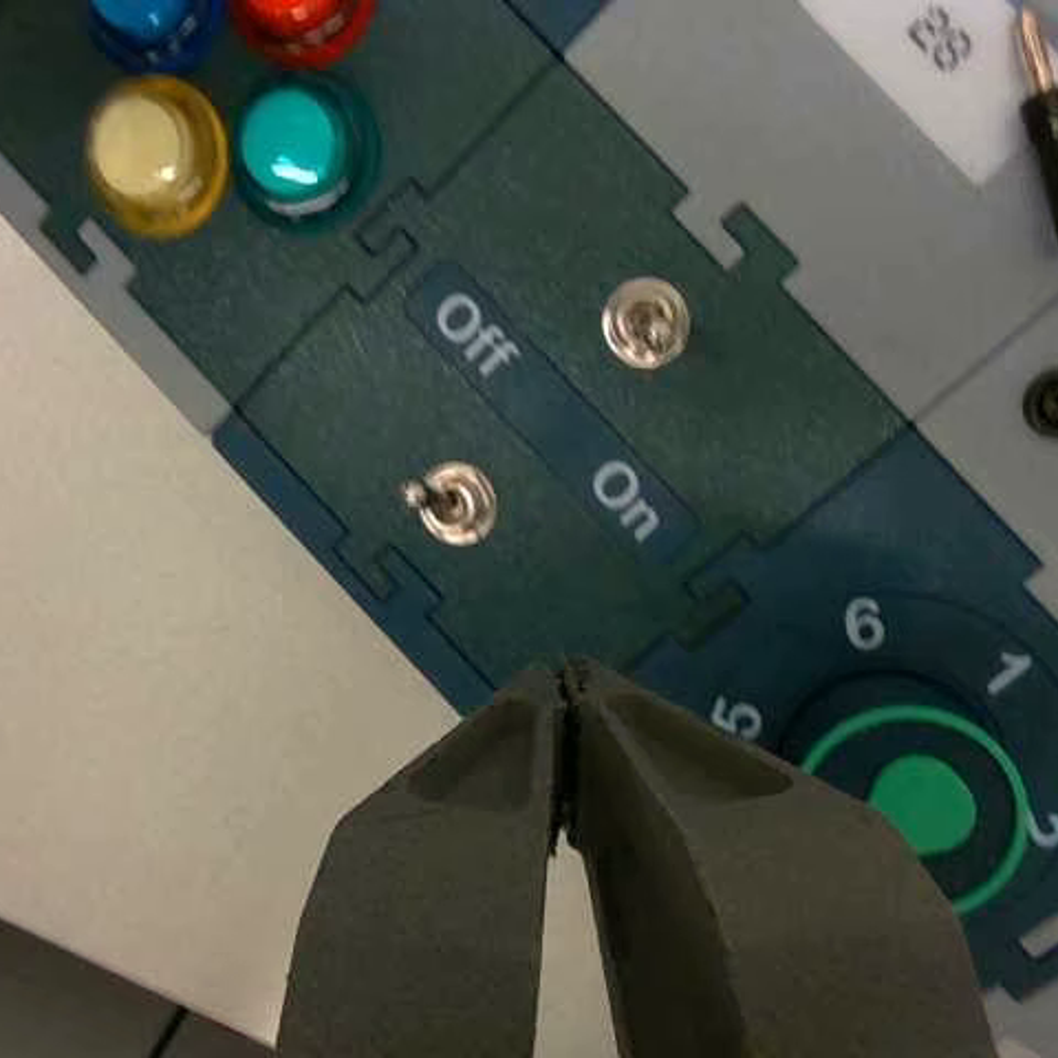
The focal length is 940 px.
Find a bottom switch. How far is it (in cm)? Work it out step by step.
Pixel: (450, 503)
Edges: (432, 469), (482, 539)
Apparent size = sqrt((482 - 432)**2 + (539 - 469)**2) = 86 px
Physical size ~ 1.8 cm
Distance = focal length * physical size / apparent size = 940 * 1.8 / 86 = 19.7 cm
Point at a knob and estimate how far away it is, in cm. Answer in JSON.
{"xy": [922, 803], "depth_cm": 17.0}
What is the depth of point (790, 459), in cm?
18.7
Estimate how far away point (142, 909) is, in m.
0.34
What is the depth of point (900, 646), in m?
0.19
